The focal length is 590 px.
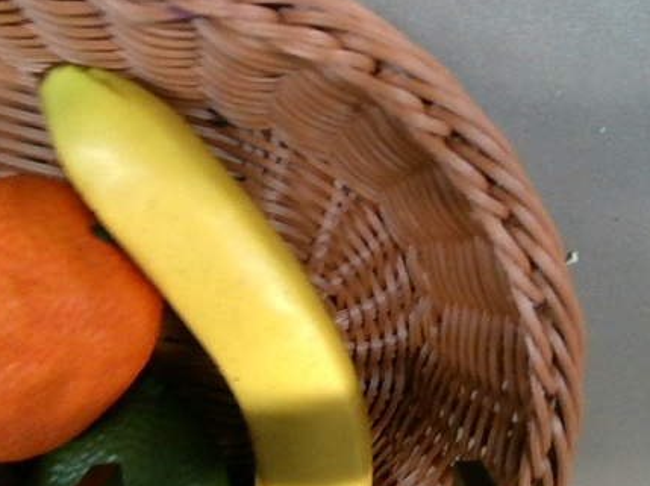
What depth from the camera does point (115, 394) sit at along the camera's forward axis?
6.32 inches

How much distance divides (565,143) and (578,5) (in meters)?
0.04

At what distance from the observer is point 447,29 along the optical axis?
187mm

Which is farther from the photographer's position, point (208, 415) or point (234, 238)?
point (208, 415)

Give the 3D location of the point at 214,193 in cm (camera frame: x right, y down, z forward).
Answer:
(-2.7, -1.2, 14.6)

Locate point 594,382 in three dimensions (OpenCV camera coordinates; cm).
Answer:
(10.7, 5.5, 22.9)

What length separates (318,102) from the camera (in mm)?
150

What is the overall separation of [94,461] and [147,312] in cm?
4.8

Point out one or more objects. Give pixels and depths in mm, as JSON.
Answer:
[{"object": "basket", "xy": [446, 262], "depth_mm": 175}, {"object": "yellow banana", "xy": [235, 336], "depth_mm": 152}]

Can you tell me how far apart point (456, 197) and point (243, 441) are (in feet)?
0.37

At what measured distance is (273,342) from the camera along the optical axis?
153 mm

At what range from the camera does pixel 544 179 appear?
0.665 feet

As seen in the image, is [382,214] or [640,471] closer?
[382,214]

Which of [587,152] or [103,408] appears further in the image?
[587,152]

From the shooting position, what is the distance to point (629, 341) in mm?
224

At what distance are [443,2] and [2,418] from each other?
17.2 cm

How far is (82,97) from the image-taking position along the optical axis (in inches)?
5.55

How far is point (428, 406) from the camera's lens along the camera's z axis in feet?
0.63
